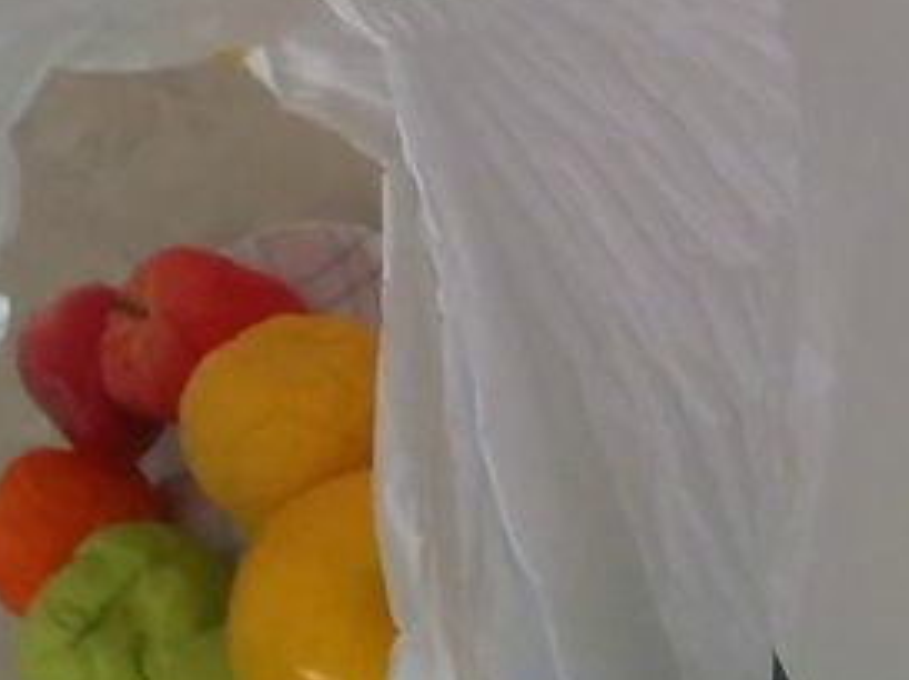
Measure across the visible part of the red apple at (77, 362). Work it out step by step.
Real span ≈ 6.0 cm
Endpoints: (56, 297), (108, 459)
Span in the image = √((108 - 56)² + (459 - 297)²) = 170 px
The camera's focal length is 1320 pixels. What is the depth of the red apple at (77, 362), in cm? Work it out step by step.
Distance = focal length × real span / span in the image = 1320 × 6.0 / 170 = 46.6 cm
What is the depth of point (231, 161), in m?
0.523
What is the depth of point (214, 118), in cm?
53.8
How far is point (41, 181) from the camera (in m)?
0.612
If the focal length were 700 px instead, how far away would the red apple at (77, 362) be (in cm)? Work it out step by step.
Distance = focal length × real span / span in the image = 700 × 6.0 / 170 = 24.7 cm
